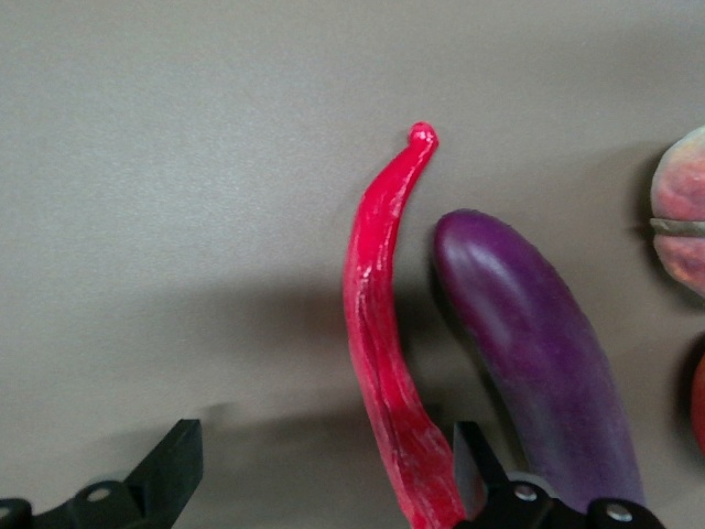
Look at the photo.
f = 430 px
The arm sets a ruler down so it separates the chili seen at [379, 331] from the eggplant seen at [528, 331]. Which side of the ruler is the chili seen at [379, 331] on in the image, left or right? Left.
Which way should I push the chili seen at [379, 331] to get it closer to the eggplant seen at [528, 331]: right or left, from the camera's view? Right.
